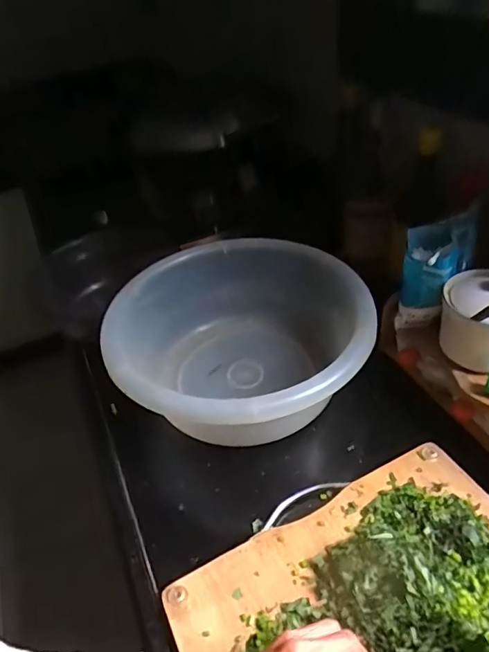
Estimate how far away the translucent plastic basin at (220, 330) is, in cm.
62.3
